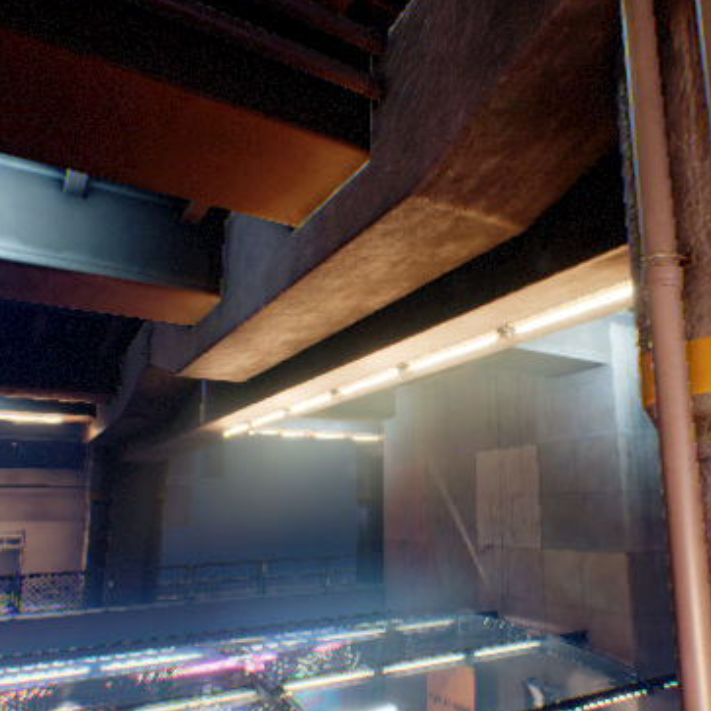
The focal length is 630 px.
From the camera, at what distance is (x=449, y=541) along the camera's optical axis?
2134 centimetres

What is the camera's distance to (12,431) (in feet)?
127

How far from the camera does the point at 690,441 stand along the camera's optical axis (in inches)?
134

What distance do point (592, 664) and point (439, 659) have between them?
11.7 ft

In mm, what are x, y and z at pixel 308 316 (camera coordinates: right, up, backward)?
(-647, 573, -9693)

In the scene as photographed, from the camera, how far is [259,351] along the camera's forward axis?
11.9m

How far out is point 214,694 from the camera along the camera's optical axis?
1131 centimetres

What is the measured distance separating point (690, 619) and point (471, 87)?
169 inches

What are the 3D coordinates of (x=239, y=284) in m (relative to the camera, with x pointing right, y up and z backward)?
(-1.80, 1.12, -10.56)

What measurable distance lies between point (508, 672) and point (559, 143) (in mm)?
17113

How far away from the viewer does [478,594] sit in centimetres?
1959

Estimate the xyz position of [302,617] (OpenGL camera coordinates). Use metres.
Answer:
(-1.80, -9.63, -22.97)

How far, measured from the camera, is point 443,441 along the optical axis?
22.4m

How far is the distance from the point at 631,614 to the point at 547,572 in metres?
2.92

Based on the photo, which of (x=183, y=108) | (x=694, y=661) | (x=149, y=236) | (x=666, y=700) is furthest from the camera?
(x=666, y=700)

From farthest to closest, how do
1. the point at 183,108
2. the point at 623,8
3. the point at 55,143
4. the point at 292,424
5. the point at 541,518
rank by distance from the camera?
the point at 292,424, the point at 541,518, the point at 55,143, the point at 183,108, the point at 623,8

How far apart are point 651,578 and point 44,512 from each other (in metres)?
35.0

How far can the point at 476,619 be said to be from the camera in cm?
1725

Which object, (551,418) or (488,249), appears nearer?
(488,249)

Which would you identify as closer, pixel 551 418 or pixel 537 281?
pixel 537 281

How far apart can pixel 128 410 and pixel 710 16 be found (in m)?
18.8

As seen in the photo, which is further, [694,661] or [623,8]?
[623,8]

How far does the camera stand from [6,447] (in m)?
39.2
